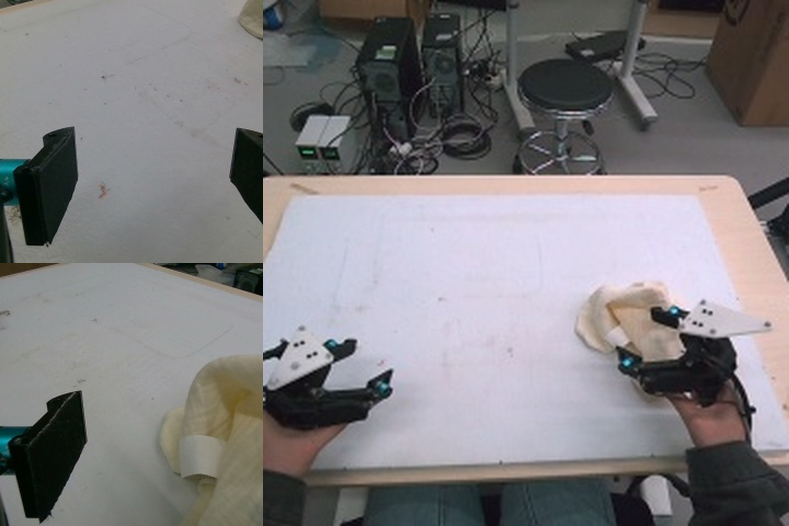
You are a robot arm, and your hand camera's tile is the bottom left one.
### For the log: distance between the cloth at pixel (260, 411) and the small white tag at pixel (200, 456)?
5.1 cm

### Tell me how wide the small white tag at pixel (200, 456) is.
2.8 cm

